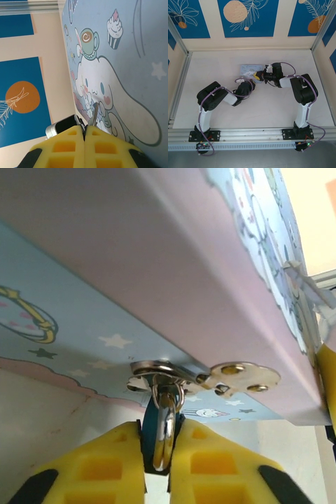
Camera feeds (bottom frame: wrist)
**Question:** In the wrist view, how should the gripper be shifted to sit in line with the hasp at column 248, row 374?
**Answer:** right 2.2 cm, up 3.4 cm

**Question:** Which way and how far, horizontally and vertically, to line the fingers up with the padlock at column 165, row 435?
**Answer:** right 0.2 cm, up 1.7 cm

